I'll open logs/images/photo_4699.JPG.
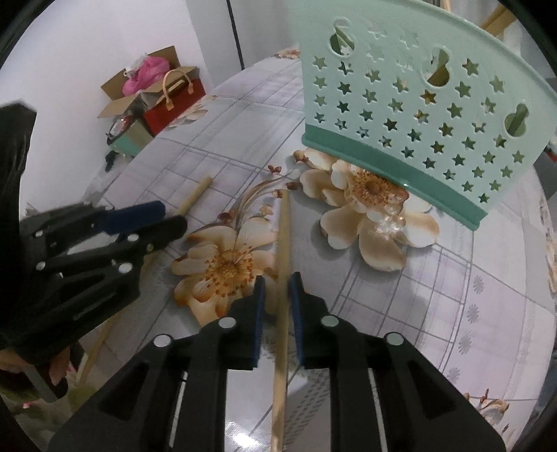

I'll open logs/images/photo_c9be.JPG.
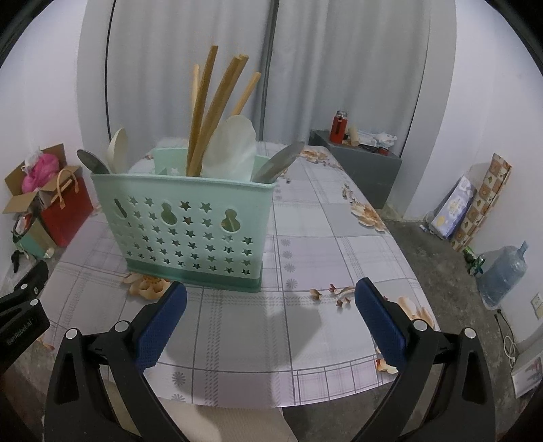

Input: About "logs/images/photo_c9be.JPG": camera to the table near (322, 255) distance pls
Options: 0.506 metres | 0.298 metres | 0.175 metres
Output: 0.298 metres
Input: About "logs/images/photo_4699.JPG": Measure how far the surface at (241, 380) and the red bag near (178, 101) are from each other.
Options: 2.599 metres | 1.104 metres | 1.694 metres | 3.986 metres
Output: 1.104 metres
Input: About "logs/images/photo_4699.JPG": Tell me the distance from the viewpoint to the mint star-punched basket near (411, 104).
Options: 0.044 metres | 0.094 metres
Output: 0.094 metres
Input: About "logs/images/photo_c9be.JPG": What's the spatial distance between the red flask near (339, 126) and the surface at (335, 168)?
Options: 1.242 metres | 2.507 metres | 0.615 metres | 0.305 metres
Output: 0.615 metres
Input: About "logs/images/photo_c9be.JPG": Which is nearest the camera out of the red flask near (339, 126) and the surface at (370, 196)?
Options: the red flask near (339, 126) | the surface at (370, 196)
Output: the red flask near (339, 126)
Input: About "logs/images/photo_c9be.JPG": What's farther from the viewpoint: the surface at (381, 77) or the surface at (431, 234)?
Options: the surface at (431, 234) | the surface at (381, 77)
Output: the surface at (431, 234)
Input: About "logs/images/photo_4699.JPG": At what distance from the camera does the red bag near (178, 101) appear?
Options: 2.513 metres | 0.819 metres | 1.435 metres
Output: 0.819 metres
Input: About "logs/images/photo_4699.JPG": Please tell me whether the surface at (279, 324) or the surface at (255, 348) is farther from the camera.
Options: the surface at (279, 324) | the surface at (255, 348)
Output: the surface at (279, 324)
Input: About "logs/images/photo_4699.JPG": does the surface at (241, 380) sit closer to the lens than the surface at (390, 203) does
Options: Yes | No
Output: Yes
